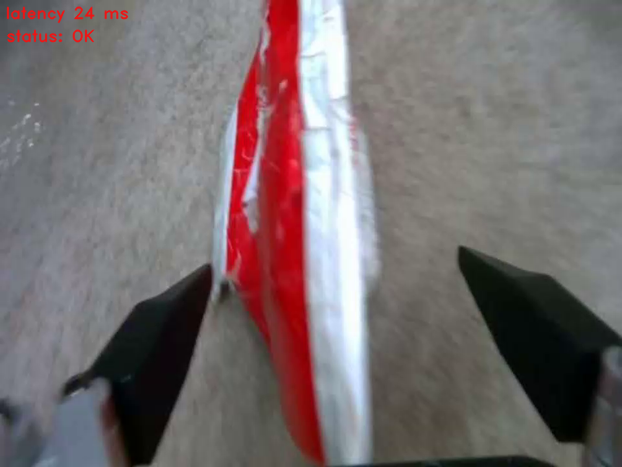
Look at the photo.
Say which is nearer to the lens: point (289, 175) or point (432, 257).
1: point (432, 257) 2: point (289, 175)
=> 2
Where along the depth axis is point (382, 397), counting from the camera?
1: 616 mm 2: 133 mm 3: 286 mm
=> 2
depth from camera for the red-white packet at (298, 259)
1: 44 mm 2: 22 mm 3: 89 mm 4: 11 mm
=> 3
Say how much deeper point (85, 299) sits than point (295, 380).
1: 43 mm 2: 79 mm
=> 2
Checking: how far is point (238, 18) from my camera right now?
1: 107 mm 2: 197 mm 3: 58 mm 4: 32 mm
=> 2
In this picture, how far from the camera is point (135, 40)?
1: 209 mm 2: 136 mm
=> 1
